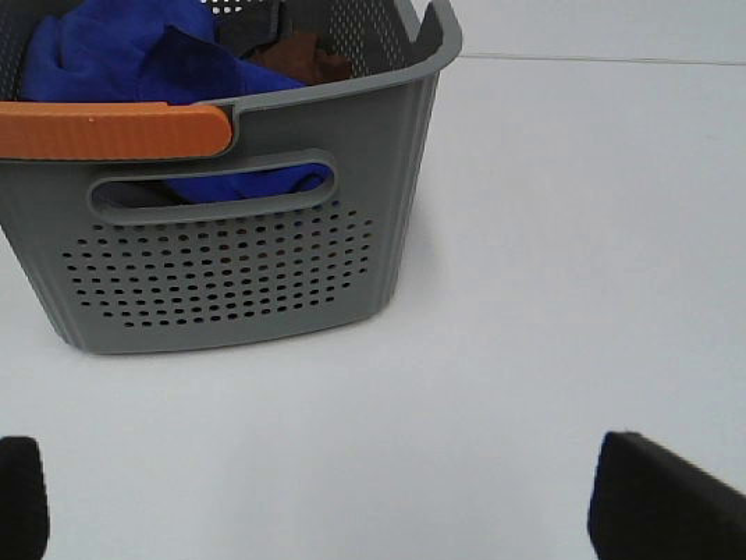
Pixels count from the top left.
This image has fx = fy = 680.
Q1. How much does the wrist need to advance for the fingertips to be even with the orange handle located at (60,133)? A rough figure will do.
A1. ~20 cm.

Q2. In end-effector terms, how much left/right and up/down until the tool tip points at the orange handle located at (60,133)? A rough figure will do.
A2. Left 11 cm and up 4 cm.

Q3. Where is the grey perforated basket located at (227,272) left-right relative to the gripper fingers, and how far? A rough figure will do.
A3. Left 5 cm.

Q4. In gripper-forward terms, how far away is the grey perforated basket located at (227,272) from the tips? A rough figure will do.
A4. ~27 cm.

